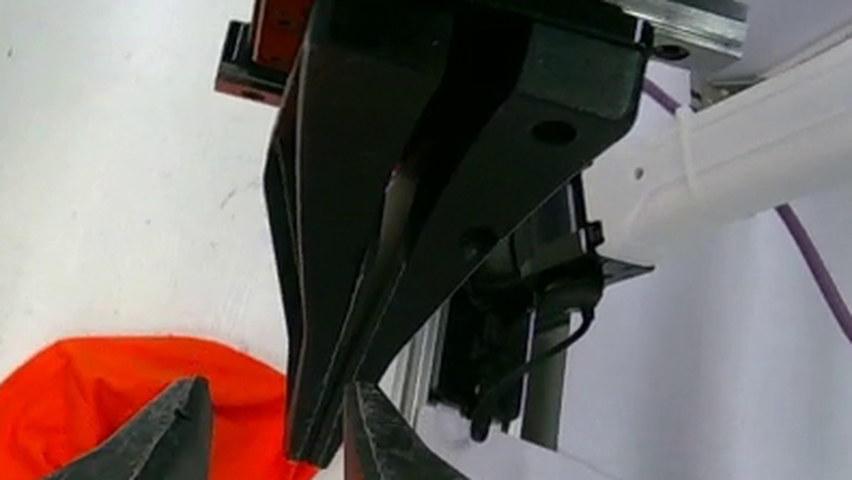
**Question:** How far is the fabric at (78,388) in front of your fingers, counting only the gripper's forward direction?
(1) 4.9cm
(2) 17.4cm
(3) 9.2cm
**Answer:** (2) 17.4cm

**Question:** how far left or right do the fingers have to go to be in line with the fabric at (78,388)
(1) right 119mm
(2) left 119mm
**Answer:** (2) left 119mm

